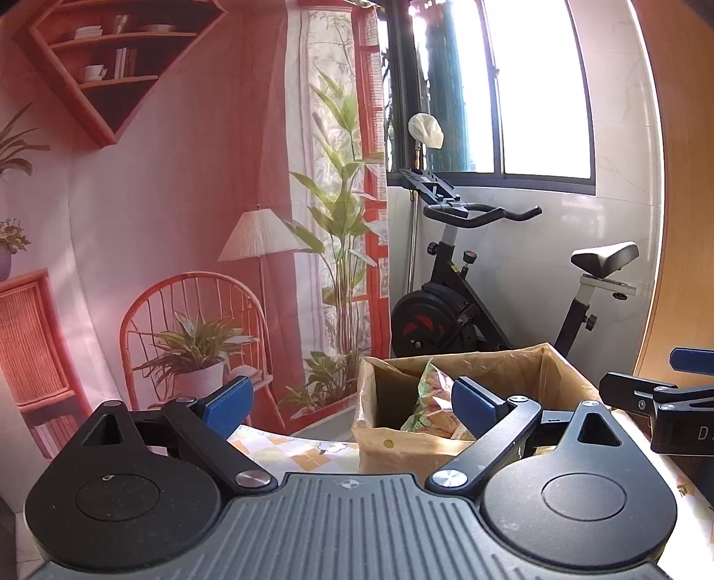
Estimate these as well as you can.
### Depth-wise, how much farther is pixel (177, 151) than pixel (478, 399)?
51.9 cm.

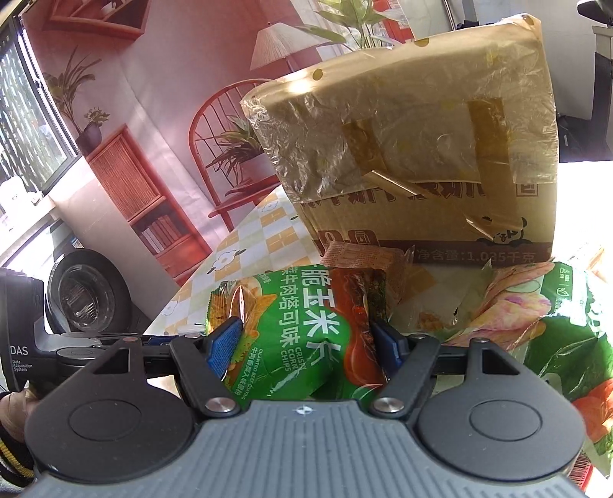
### Depth-wise, how much farther is pixel (408, 269) than pixel (451, 196)?
8.3 cm.

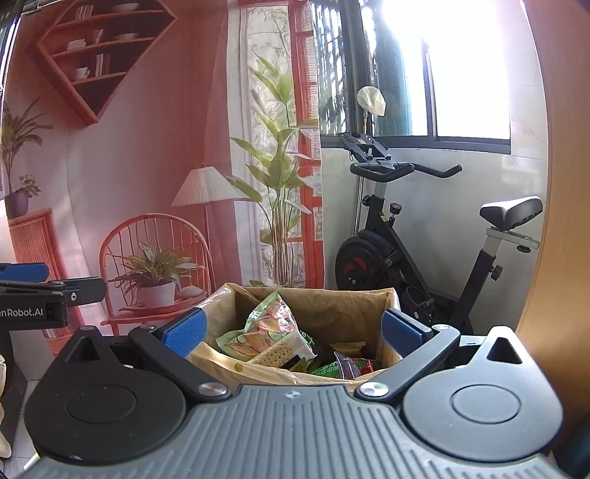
### Depth-wise, how much farther is pixel (461, 87) than pixel (76, 237)?
33.9 cm.

